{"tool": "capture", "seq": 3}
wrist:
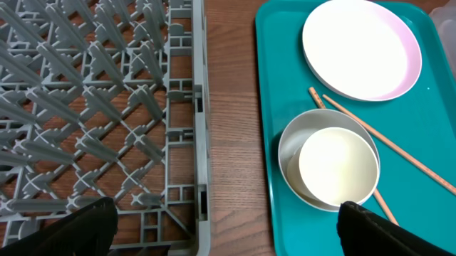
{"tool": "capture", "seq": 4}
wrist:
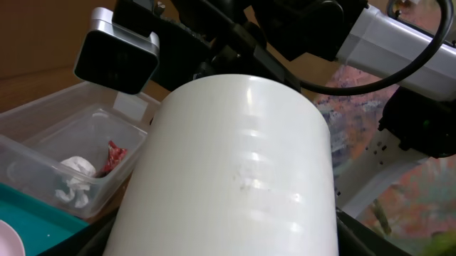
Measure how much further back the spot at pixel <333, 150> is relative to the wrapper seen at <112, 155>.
52.4 cm
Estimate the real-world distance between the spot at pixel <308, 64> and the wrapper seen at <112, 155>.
75.1 cm
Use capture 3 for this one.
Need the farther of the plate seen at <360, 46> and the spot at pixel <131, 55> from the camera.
the plate seen at <360, 46>
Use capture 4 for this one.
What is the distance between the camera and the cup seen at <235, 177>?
6.1 cm
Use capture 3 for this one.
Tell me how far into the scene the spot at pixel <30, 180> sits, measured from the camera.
25.1 cm
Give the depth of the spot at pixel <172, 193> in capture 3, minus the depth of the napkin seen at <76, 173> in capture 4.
-4.5 cm
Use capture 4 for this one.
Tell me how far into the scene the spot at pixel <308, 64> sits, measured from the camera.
89.2 cm
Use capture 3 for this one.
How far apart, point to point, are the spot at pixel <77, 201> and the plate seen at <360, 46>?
43.2 cm
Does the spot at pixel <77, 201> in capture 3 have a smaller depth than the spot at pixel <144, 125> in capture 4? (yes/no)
yes
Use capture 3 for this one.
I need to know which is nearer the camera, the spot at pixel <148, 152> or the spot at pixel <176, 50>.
the spot at pixel <148, 152>
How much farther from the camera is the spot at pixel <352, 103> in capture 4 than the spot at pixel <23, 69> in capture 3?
65.7 cm
